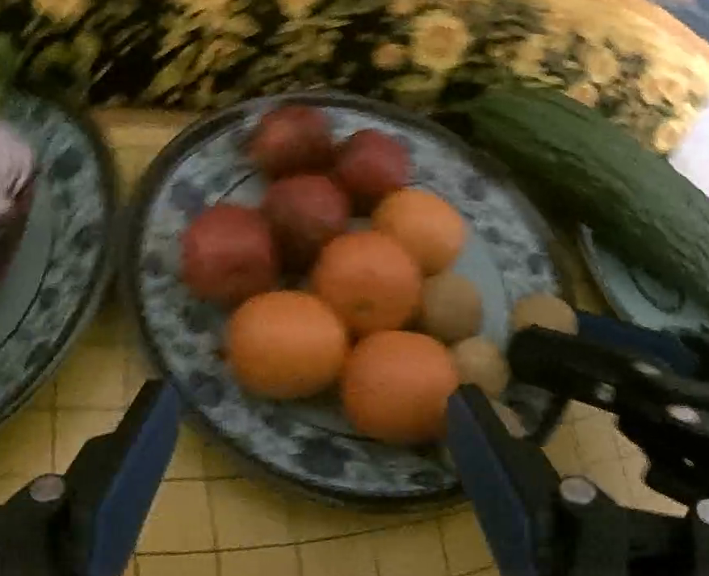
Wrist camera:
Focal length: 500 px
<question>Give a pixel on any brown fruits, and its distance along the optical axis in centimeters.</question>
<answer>(453, 306), 16.1 centimetres</answer>
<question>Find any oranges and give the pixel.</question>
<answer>(287, 345)</answer>
